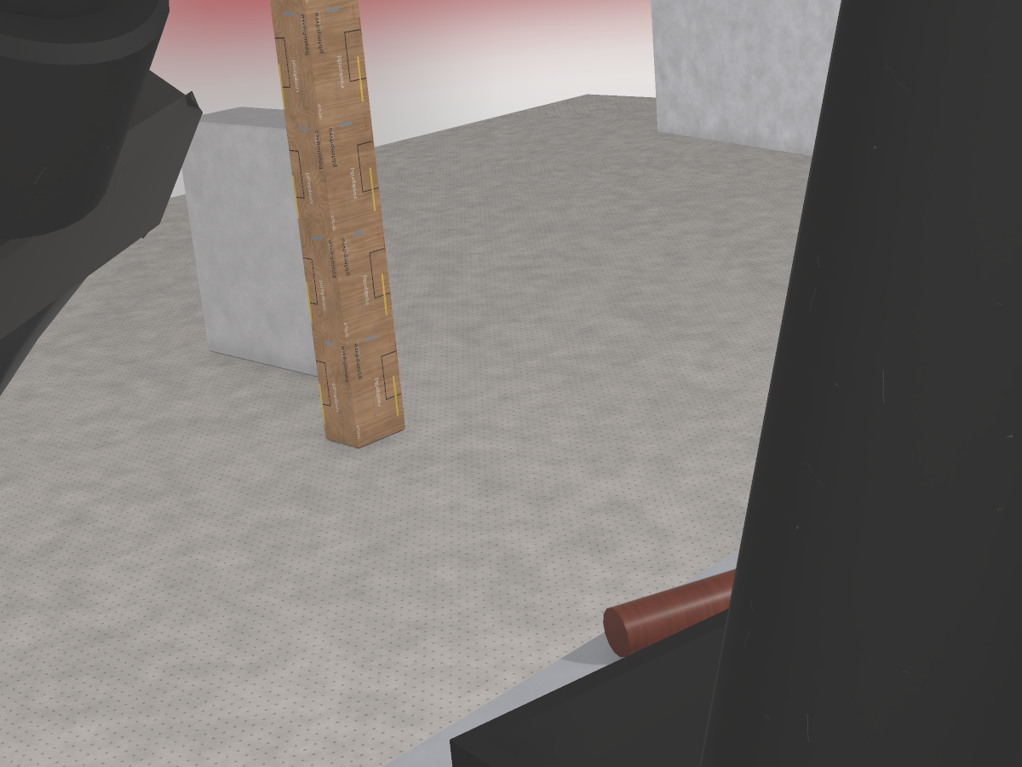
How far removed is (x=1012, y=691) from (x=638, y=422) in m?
2.650

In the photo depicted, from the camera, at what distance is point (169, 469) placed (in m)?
2.818

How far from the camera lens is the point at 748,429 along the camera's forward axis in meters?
2.764

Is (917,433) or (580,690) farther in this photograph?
(580,690)

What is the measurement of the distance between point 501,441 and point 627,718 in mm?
2291

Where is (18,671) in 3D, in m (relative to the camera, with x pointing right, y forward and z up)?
(-0.660, 2.130, -0.385)

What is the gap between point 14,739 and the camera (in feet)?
6.424

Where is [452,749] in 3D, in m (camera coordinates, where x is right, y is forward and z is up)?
(-0.018, 0.485, -0.111)

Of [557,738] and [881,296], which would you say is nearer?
[881,296]

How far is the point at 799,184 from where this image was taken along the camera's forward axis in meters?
4.643

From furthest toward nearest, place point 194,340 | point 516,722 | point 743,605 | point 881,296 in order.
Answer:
point 194,340 → point 516,722 → point 743,605 → point 881,296

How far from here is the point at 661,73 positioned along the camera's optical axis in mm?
5595

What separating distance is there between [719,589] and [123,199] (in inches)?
17.43

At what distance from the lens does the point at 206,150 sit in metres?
3.292

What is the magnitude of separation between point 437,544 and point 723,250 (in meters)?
1.791

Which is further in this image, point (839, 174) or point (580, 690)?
point (580, 690)

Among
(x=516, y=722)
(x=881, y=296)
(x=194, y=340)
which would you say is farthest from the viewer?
(x=194, y=340)

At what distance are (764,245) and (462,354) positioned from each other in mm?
1040

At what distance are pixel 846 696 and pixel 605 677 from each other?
12.30 inches

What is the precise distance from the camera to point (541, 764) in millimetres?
499

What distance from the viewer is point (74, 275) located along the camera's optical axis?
42.2 centimetres

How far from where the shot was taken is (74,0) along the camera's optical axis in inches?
12.99

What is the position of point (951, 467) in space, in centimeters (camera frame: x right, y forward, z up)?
(5.2, 18.7, -1.0)
